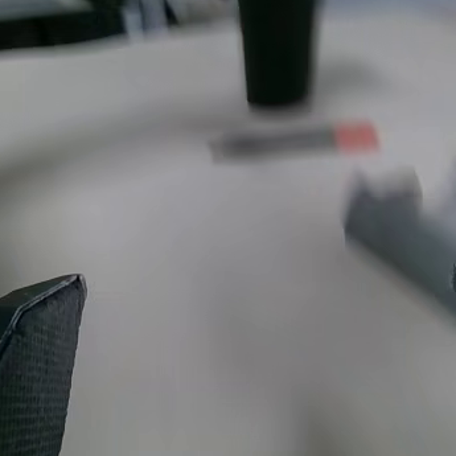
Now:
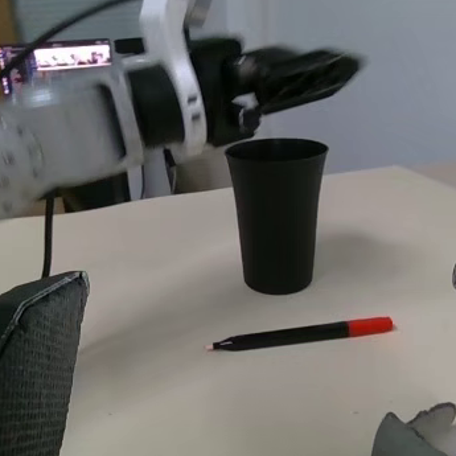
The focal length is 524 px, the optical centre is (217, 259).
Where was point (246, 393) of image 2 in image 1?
[240, 184]
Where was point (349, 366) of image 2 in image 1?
[336, 165]
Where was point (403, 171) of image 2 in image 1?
[411, 11]
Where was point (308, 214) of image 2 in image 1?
[306, 28]
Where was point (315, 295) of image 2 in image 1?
[309, 113]
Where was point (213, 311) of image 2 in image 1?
[212, 125]
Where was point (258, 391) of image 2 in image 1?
[251, 183]
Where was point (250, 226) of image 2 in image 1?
[248, 39]
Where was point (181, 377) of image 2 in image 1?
[181, 173]
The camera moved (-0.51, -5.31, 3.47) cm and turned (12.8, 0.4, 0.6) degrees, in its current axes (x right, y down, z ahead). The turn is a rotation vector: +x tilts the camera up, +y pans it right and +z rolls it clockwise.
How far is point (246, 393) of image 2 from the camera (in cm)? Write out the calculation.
Same point in image 1: (240, 184)
Lens distortion: small
With the camera's turn undone = (240, 184) rotated by (-12.8, -0.4, -0.6) degrees = (236, 301)
Parallax in y = 301 - 393 = -92 px
Pixels from centre = 301 - 259 = 42 px
Depth = (focal length × move down - pixels from centre × move ahead) / parallax = (524 × (-5.31) - 42 × 3.47) / (-92) = (-2782.44 - 145.74) / (-92) = -2928.18 / (-92) = 31.8 cm
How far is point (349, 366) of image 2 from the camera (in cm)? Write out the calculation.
Same point in image 1: (336, 165)
Lens distortion: small
With the camera's turn undone = (336, 165) rotated by (-12.8, -0.4, -0.6) degrees = (330, 282)
Parallax in y = 282 - 366 = -84 px
Pixels from centre = 282 - 259 = 23 px
Depth = (focal length × move down - pixels from centre × move ahead) / parallax = (524 × (-5.31) - 23 × 3.47) / (-84) = (-2782.44 - 79.81) / (-84) = -2862.25 / (-84) = 34.1 cm
